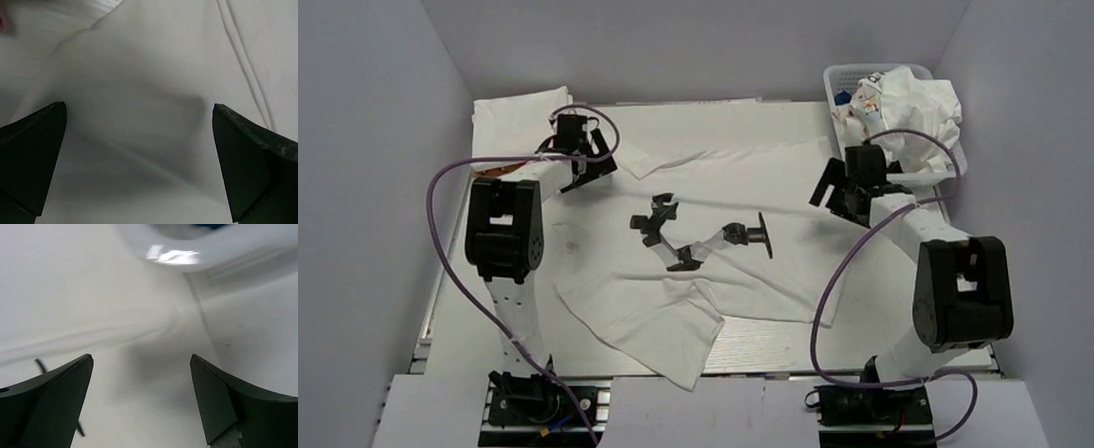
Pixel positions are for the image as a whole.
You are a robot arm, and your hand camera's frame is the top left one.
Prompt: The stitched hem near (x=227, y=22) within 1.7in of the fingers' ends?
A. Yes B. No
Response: B.

